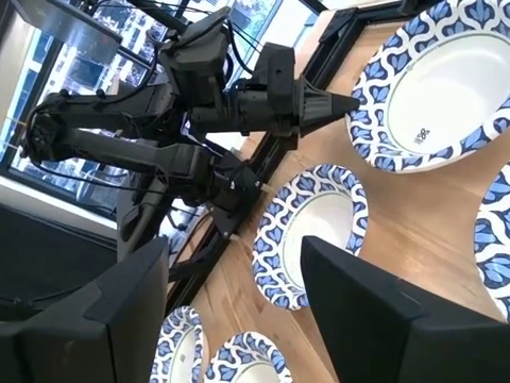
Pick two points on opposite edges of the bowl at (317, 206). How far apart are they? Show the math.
True span ≈ 17.8 cm
Edge pixels: (257, 284), (358, 181)
Span in the image = √((358 − 257)² + (284 − 181)²) = 144 px
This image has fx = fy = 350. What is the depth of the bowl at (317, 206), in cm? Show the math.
Distance = focal length × true span / span in the image = 350 × 17.8 / 144 = 43.3 cm
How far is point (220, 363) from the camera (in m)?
0.453
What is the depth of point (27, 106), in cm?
308.3
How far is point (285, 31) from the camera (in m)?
2.969
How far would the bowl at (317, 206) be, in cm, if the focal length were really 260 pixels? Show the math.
Distance = focal length × true span / span in the image = 260 × 17.8 / 144 = 32.1 cm
